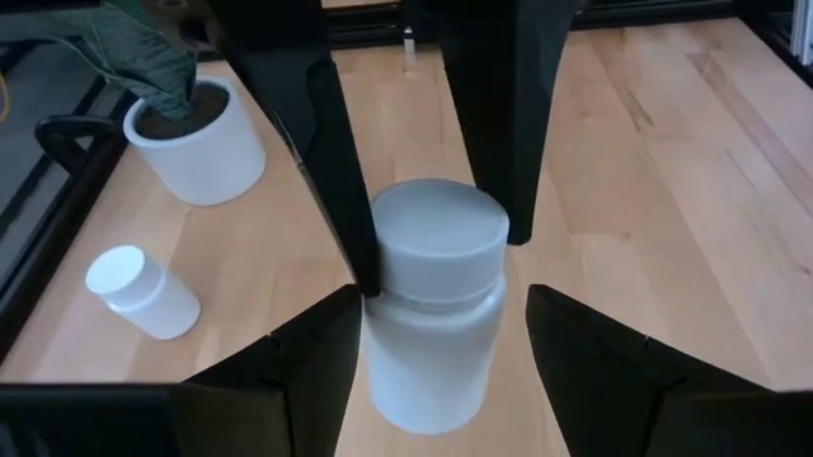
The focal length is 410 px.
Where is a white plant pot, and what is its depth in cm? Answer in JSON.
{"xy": [203, 152], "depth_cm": 32.7}
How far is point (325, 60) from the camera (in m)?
0.078
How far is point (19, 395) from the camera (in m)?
0.036
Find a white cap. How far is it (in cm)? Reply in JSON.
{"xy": [441, 236], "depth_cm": 9.4}
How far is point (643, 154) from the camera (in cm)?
36.3
